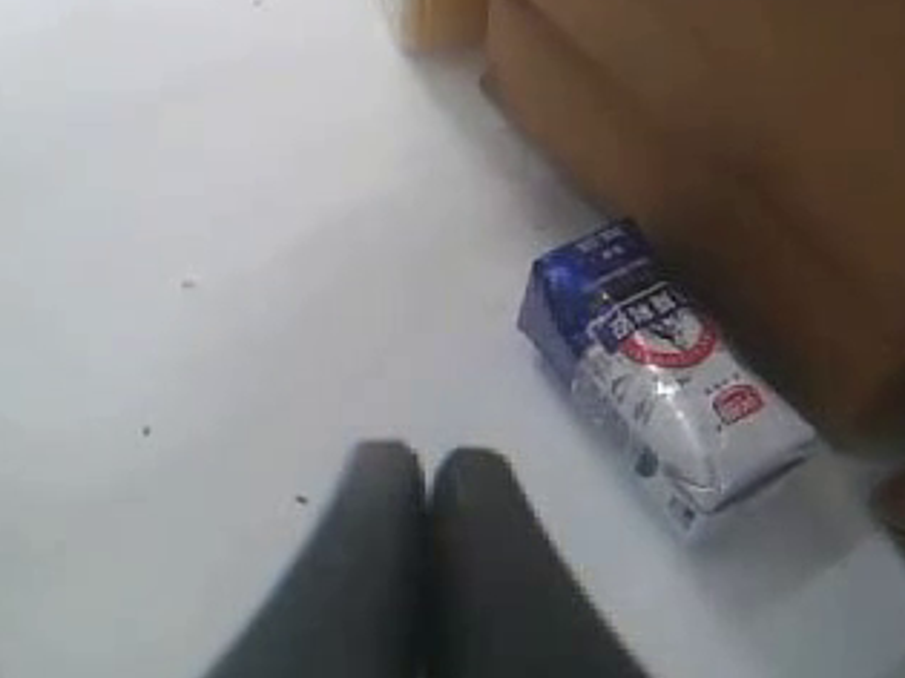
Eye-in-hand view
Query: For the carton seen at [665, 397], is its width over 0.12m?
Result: no
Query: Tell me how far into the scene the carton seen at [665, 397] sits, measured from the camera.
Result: 0.457m or so.
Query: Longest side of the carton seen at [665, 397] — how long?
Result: It comes to about 0.106m.
